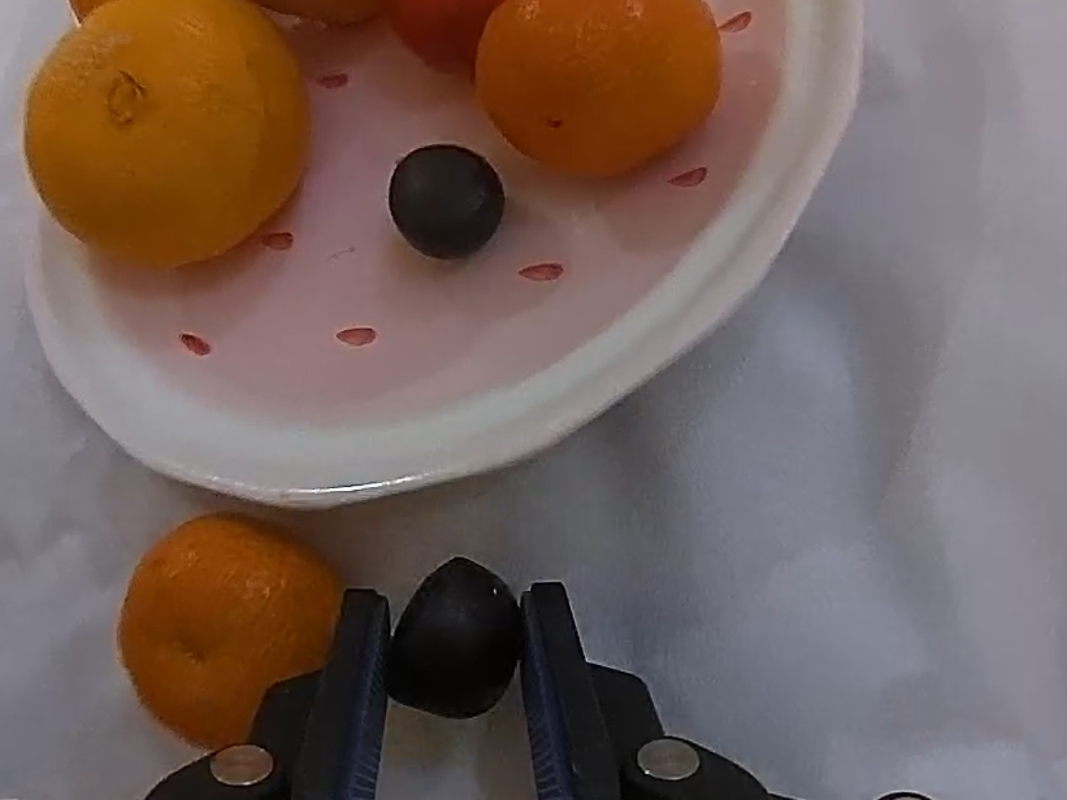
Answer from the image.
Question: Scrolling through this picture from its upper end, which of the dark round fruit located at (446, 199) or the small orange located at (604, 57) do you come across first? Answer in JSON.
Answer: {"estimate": "the small orange"}

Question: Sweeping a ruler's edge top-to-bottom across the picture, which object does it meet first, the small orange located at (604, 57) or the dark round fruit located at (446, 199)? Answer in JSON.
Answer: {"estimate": "the small orange"}

